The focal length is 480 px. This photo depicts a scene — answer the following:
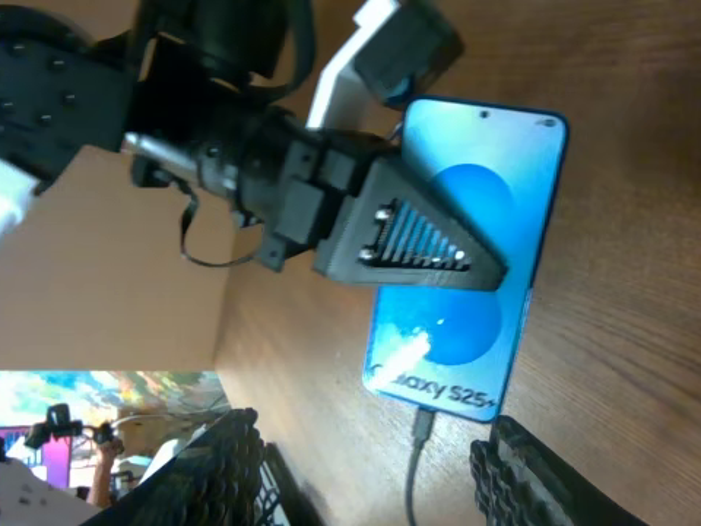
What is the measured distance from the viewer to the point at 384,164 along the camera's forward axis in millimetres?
208

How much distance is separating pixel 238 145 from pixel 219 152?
0.035 ft

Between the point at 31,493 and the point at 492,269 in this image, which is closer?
the point at 492,269

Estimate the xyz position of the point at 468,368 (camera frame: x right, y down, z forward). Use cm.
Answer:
(6.0, 5.4, 23.8)

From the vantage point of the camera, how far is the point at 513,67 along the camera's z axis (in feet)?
1.12

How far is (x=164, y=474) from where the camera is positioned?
0.07 meters

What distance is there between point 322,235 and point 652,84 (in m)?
0.20

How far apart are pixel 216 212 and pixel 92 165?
0.699ft

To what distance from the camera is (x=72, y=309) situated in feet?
2.77

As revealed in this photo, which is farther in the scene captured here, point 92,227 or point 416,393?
point 92,227

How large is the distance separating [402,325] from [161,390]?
2.80 meters

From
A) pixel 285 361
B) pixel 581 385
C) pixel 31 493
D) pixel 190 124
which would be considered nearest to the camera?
pixel 190 124

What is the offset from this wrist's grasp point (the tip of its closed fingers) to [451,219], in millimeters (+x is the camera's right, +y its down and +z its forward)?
(42, -54, 120)

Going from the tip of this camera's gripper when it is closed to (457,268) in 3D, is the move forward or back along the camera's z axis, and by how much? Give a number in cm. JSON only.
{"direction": "forward", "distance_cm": 12.7}

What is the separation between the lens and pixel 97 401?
273.2cm

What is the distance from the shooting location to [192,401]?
2726mm

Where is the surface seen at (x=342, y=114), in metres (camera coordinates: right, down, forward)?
(-0.003, -0.068, 0.216)

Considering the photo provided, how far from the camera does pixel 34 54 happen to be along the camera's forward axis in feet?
0.68

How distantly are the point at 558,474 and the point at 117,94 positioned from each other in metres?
0.23

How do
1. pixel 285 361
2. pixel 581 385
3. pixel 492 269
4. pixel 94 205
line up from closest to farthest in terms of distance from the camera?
pixel 492 269 < pixel 581 385 < pixel 285 361 < pixel 94 205

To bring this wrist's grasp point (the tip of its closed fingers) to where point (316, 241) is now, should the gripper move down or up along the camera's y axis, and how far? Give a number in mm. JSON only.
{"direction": "up", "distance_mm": 44}

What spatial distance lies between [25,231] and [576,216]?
2.712ft

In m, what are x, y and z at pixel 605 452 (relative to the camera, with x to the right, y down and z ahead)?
(0.140, 0.104, 0.253)

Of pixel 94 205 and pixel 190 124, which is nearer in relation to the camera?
pixel 190 124

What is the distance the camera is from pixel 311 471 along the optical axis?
55.1 centimetres

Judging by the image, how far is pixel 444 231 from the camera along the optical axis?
0.710 ft

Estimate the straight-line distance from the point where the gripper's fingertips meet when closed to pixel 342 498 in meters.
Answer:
0.44
